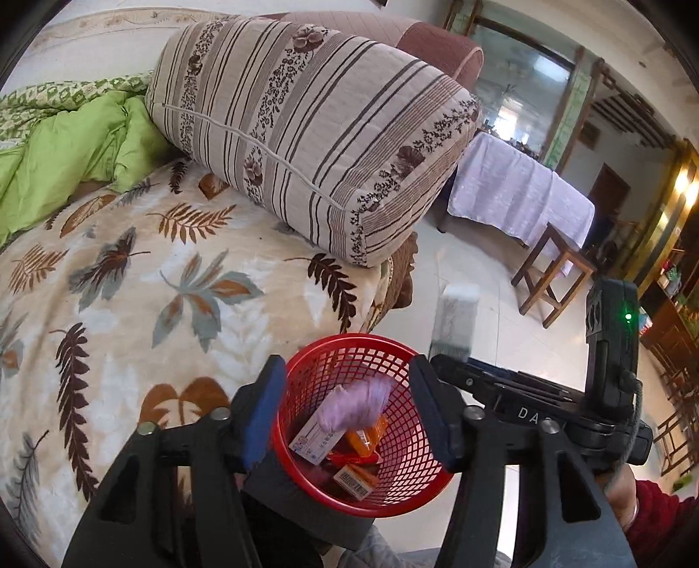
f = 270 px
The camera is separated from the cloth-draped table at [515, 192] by 139.1 cm.
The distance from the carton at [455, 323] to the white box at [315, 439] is 21.4 cm.
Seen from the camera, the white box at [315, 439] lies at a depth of 27.9 cm.
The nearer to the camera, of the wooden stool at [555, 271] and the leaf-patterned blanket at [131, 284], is the leaf-patterned blanket.
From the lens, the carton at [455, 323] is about 17.7 cm away.
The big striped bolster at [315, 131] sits 32.9 cm from the camera.
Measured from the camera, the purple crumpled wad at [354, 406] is 29.7 cm away.
